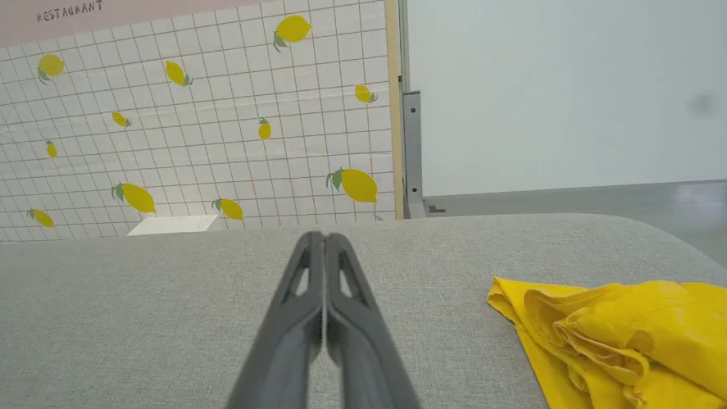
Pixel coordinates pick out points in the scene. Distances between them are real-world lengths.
measured distance point (193, 336) to point (101, 338): 3 inches
d(the garment at (669, 372), point (122, 325)): 15 inches
which farther point (122, 325) or the garment at (669, 372): point (122, 325)
depth to point (445, 129): 42 inches
point (193, 336) depth (from camera): 12 inches
more remote of point (551, 192) and point (676, 14): point (551, 192)
